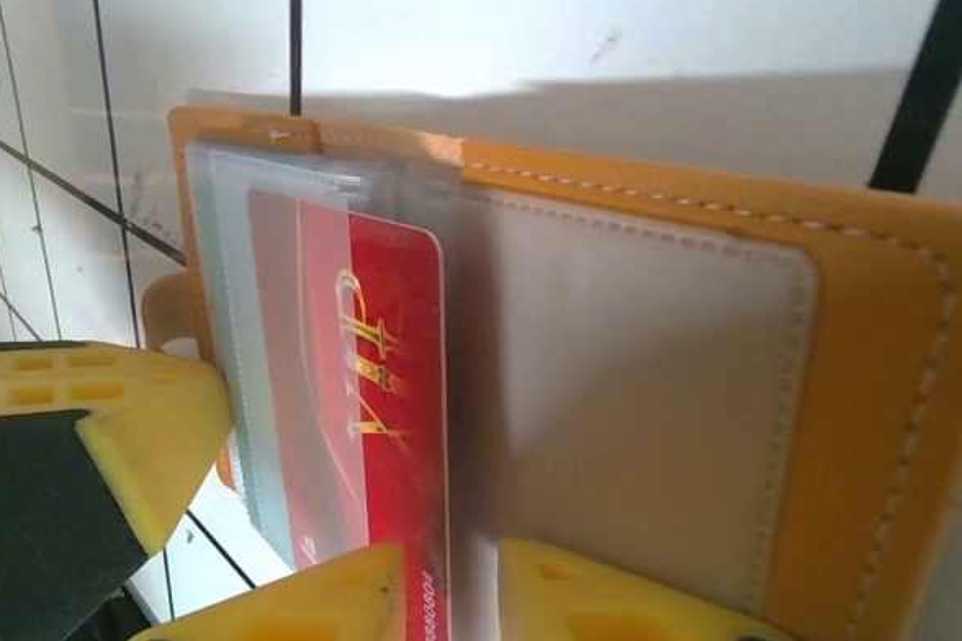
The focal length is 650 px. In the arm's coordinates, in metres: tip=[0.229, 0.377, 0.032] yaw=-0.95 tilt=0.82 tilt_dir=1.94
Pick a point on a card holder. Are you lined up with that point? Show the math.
Card holder: at (705, 365)
Going straight down, the gripper lands at: (459, 569)
Error right in the picture ≈ 0.029 m
Error up in the picture ≈ 0.035 m
Picture right, in the arm's axes = (cos(yaw), sin(yaw)) = (cos(-0.95), sin(-0.95)) = (0.582, -0.813)
Picture up, in the arm's axes = (-sin(yaw), cos(yaw)) = (0.813, 0.582)
Move = error right · picture right + error up · picture up = 0.029 · (0.582, -0.813) + 0.035 · (0.813, 0.582) = (0.045, -0.003) m
Goal = tip + move = (0.229, 0.377) + (0.045, -0.003) = (0.274, 0.374) m
Distance to move = √(0.045² + (-0.003)²) = 0.045 m
Lined up (within 0.02 m)? 0.045 ≥ 0.02, so no
